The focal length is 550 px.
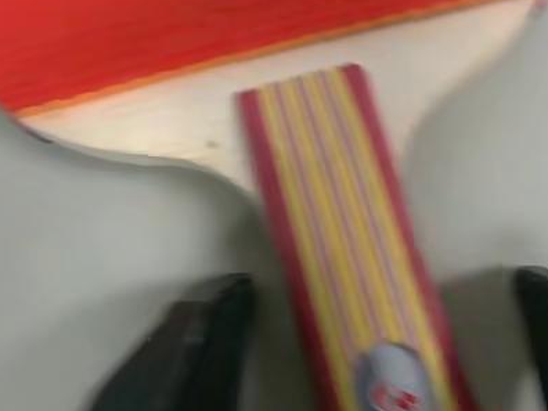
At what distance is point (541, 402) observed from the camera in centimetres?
8.6

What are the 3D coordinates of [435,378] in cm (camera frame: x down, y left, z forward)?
(2.6, -2.4, 7.9)

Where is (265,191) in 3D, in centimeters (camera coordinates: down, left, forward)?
(-0.2, 0.1, 9.4)

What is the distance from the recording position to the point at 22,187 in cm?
11.5

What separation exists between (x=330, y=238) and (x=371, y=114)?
25mm

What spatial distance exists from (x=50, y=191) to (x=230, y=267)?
0.132ft

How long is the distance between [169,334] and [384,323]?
31 mm

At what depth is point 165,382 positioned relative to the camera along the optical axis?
0.067 metres

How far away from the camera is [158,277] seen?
10.8 centimetres

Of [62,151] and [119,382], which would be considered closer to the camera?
[119,382]

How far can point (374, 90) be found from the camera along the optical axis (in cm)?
10.0

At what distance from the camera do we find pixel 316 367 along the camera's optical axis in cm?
8.4

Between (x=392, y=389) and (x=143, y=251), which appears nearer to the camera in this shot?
(x=392, y=389)

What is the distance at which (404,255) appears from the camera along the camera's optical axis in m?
0.086

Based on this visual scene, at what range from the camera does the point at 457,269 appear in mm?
105

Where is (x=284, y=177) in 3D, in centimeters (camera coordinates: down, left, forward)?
(-0.5, -0.2, 9.3)

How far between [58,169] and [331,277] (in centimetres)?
6.5

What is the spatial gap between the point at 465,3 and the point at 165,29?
57 mm

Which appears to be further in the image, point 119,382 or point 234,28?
point 234,28

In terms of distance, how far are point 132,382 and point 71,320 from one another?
0.043m

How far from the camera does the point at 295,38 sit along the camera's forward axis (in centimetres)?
10.5
